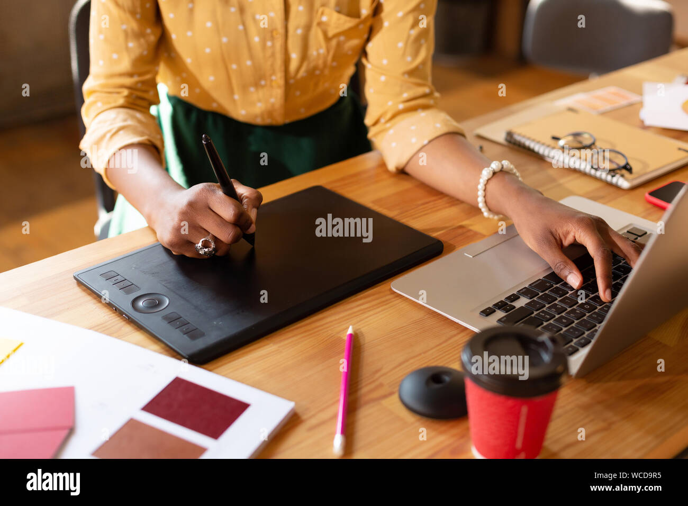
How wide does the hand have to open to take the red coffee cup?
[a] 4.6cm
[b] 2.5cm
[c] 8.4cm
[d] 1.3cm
c
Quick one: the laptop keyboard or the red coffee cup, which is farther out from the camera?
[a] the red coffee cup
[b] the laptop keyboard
b
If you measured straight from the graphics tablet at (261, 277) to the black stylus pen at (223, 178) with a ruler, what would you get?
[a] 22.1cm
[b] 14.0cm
b
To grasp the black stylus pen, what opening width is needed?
1.5cm.
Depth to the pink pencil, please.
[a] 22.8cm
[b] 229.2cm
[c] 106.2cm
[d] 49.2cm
c
